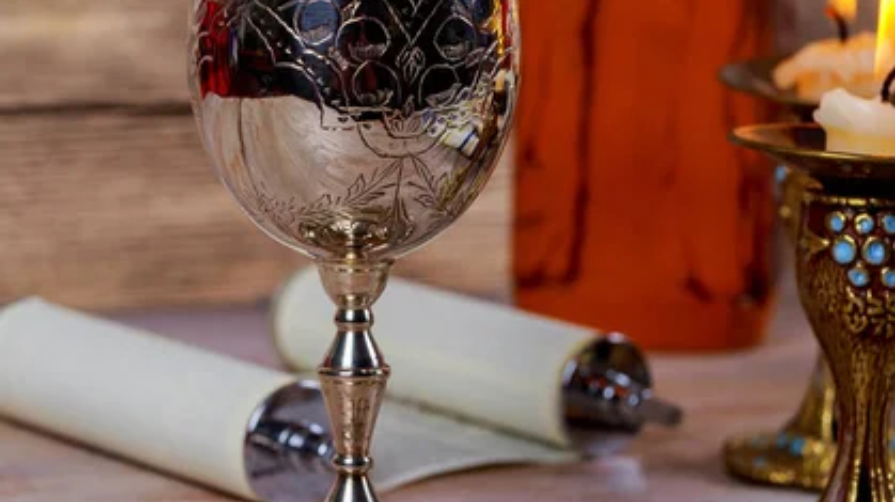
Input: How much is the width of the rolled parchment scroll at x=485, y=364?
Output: 3.8 cm
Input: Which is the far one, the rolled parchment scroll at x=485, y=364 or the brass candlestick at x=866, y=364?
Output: The rolled parchment scroll
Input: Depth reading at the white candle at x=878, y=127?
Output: 79.8 cm
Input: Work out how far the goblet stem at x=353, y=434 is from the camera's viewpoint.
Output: 81.3 cm
